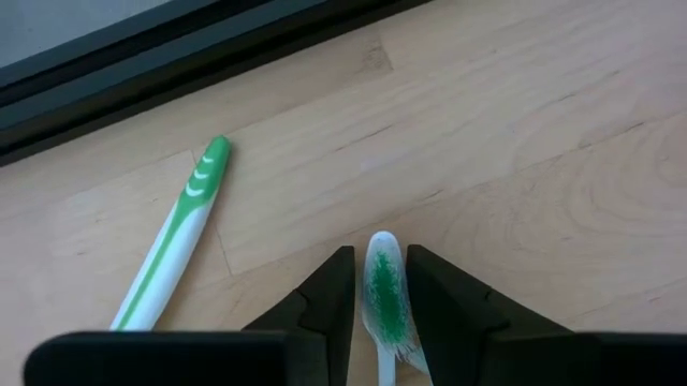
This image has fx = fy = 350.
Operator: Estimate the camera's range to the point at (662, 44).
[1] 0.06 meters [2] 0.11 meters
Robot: 2
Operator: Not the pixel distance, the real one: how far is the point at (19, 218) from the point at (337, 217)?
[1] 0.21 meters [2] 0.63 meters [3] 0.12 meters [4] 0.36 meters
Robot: 3
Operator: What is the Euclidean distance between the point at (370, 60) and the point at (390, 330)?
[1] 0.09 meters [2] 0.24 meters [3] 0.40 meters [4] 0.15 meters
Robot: 1
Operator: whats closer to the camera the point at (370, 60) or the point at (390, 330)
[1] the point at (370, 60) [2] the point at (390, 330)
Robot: 2
